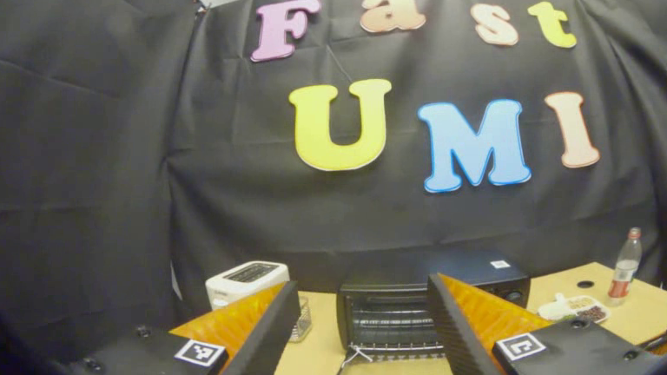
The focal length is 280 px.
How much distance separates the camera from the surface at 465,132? 814 millimetres
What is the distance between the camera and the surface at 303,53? 963 millimetres
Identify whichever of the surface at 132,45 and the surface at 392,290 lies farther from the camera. the surface at 132,45
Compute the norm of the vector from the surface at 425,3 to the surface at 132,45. 1213 millimetres
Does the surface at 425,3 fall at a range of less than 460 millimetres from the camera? no
